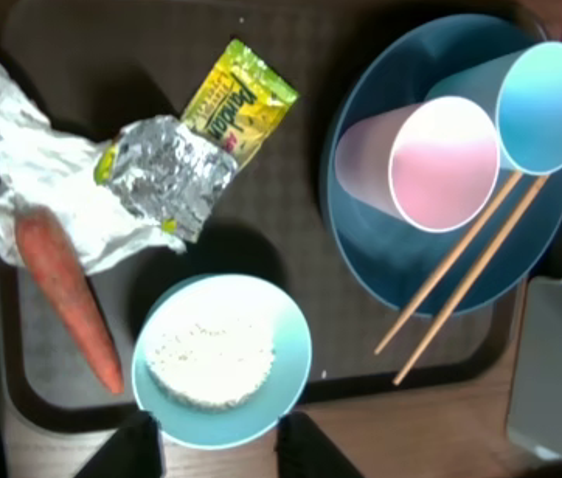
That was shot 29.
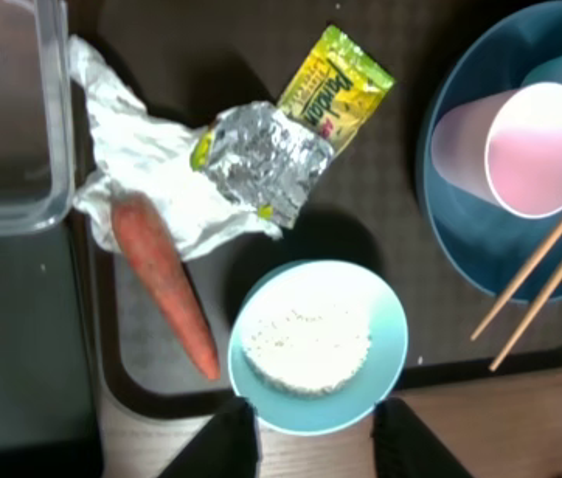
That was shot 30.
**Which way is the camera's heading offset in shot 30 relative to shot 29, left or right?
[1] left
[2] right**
1

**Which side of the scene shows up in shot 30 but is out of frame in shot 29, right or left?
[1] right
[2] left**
2

